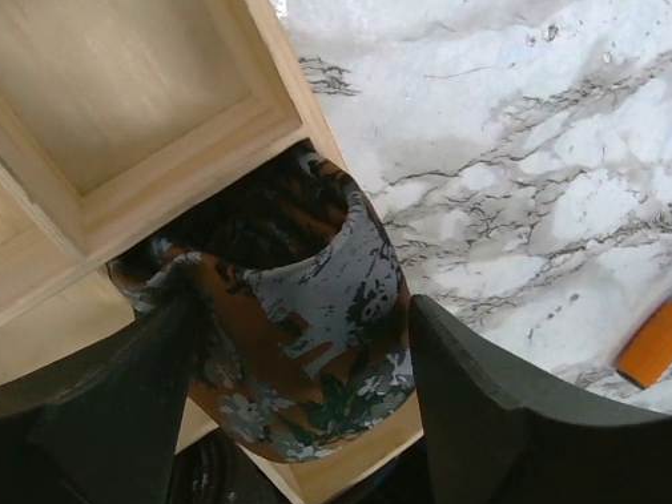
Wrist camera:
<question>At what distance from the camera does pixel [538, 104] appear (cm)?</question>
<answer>25.3</answer>
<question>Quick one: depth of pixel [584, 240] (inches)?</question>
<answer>12.2</answer>
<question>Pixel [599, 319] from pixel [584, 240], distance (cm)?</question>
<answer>7.3</answer>
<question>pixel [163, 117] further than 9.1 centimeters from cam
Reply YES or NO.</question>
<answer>YES.</answer>
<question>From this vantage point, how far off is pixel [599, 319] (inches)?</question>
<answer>13.9</answer>
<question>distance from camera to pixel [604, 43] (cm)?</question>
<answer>25.5</answer>
